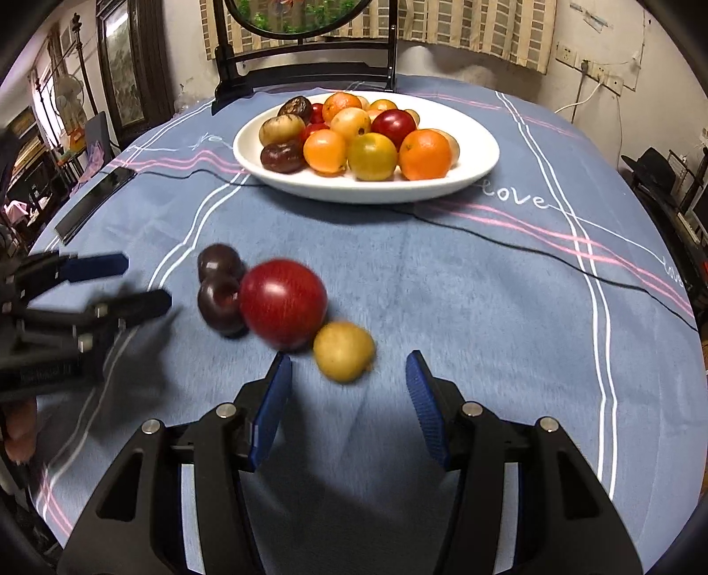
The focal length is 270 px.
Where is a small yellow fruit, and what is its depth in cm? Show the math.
Location: (344, 350)
Edge pixels: (314, 339), (371, 365)
Span in pixels = √((371 - 314)² + (365 - 339)²) = 63 px
Real span ≈ 2.7 cm
Depth = focal length × real span / span in pixels = 270 × 2.7 / 63 = 11.6 cm
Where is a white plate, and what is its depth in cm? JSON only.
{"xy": [478, 151], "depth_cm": 21.5}
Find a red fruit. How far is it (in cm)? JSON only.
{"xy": [283, 303], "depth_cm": 10.9}
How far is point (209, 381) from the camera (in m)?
0.122
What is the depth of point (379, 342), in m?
0.132
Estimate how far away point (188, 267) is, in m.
0.169
